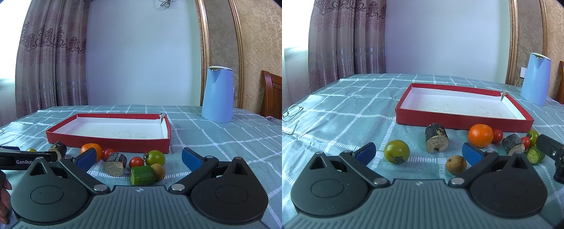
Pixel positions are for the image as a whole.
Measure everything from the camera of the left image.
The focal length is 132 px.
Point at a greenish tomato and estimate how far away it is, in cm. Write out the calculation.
Position in the image: (156, 158)
Endpoints: (142, 157), (165, 157)
Apparent size = 165 - 142 = 23 px
Physical size ~ 3.9 cm
Depth = focal length * physical size / apparent size = 132 * 3.9 / 23 = 22.4 cm
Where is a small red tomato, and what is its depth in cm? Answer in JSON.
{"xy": [136, 162], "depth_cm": 20.7}
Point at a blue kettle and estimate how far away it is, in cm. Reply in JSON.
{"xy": [217, 95], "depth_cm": 45.4}
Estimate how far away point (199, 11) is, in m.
0.77
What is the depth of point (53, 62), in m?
0.92
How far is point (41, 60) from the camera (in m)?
0.77
